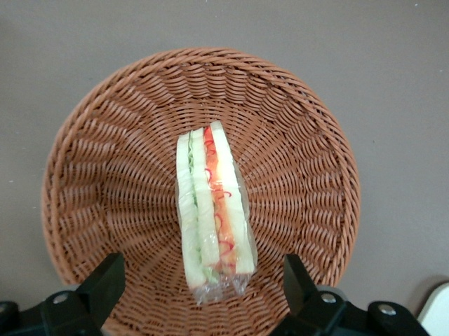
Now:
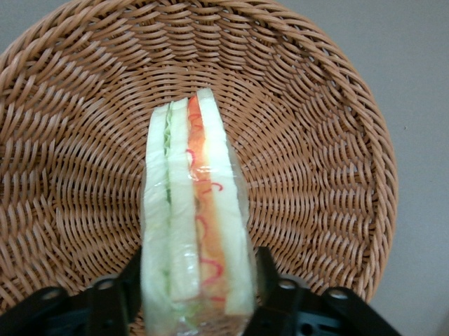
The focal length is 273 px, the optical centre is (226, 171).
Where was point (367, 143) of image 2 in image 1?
[336, 158]
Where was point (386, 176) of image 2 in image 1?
[351, 182]
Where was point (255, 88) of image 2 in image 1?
[253, 117]
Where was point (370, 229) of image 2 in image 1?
[341, 222]
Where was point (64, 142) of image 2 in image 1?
[112, 162]
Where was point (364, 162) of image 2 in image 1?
[335, 172]
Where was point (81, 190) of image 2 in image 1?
[125, 198]
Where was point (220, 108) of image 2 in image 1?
[227, 133]
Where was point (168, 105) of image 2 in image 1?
[189, 133]
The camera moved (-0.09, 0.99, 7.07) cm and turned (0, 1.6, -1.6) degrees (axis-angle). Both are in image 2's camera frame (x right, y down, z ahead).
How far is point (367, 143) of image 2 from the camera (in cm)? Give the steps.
Match in image 1: (336, 158)
Lens distortion: small
Without the rotation = (336, 158) rotated by (0, -1.6, 1.6) degrees = (328, 161)
Shift in x = 328 − 367 = -39 px
Pixels from centre = 328 − 226 = 102 px
Depth = (focal length × move right − pixels from centre × move ahead) ÷ shift = (273 × (-0.09) − 102 × 7.07) ÷ (-39) = (-24.57 − 721.14) ÷ (-39) = -745.71 ÷ (-39) = 19.1 cm
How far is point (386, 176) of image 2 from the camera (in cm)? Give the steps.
Match in image 1: (351, 182)
Lens distortion: small
Without the rotation = (351, 182) rotated by (0, -1.6, 1.6) degrees = (342, 185)
Shift in x = 342 − 386 = -44 px
Pixels from centre = 342 − 226 = 116 px
Depth = (focal length × move right − pixels from centre × move ahead) ÷ shift = (273 × (-0.09) − 116 × 7.07) ÷ (-44) = (-24.57 − 820.12) ÷ (-44) = -844.69 ÷ (-44) = 19.2 cm
